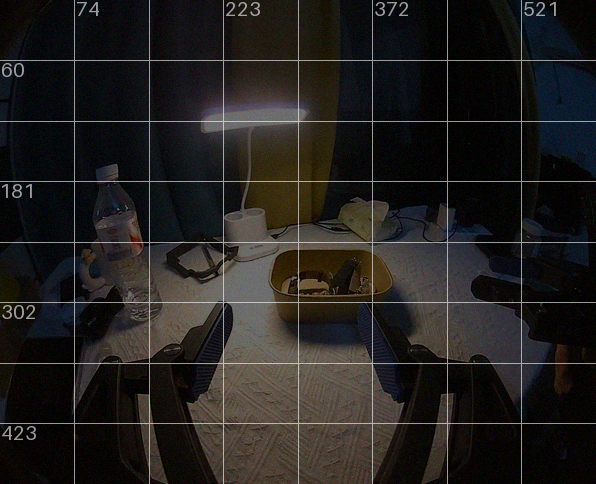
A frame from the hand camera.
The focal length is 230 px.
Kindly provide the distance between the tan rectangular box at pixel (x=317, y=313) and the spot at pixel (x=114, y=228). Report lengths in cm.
27.4 centimeters.

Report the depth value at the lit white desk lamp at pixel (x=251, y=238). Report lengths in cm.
47.3 centimeters.

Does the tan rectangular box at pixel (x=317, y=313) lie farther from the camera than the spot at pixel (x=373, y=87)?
No.

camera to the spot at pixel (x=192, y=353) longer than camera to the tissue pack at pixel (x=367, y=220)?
No.

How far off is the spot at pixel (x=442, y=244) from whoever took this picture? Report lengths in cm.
46.9 centimeters.

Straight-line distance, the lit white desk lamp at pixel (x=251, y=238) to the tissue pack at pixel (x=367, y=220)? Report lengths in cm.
24.8 centimeters.

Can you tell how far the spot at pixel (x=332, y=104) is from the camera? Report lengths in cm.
42.8 centimeters.

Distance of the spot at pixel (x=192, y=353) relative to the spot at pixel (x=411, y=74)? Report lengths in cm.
96.6 centimeters.

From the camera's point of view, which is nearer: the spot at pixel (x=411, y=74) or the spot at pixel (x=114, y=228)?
The spot at pixel (x=114, y=228).

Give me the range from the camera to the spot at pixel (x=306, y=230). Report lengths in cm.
55.9 centimeters.

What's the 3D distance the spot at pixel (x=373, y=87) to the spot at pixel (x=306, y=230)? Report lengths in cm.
49.5 centimeters.

